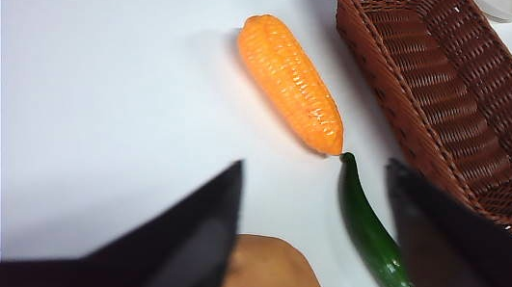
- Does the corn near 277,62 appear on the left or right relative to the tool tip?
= left
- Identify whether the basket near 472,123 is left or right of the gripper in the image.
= right
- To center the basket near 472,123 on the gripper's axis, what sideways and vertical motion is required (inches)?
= right 6.5, then down 5.0
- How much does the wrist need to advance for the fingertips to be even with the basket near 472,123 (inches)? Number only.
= 11.9
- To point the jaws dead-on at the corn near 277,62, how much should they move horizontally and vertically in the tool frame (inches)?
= left 1.2, then down 1.3
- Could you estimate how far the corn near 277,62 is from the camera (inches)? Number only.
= 13.8
